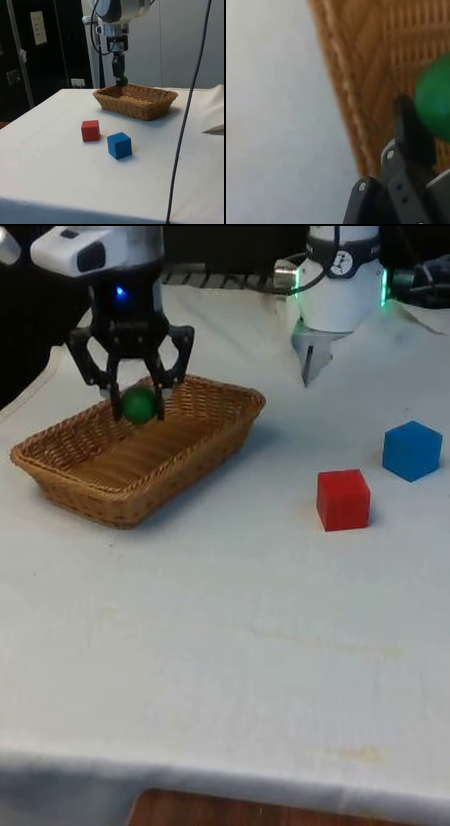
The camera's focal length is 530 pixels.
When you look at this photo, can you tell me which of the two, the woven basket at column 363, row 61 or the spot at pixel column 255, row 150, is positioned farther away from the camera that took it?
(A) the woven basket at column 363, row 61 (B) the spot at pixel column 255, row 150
B
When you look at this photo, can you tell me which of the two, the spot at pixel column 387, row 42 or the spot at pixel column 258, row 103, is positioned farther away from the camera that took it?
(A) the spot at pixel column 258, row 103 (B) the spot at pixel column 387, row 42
A
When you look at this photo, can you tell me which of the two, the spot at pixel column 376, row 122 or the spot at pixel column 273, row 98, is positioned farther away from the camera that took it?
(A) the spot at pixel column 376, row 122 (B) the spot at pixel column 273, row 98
B
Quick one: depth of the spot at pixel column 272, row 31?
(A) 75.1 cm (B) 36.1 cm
B
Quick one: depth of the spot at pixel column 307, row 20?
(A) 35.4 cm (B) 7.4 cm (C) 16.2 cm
A
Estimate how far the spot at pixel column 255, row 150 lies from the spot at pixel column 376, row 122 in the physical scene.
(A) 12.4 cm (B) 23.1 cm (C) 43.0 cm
A
